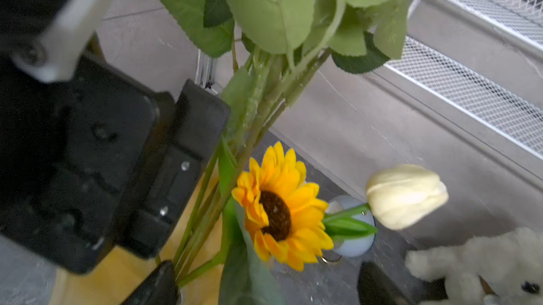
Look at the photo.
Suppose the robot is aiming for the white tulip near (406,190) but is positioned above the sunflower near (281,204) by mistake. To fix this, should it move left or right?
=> right
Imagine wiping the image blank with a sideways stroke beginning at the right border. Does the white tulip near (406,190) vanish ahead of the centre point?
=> yes
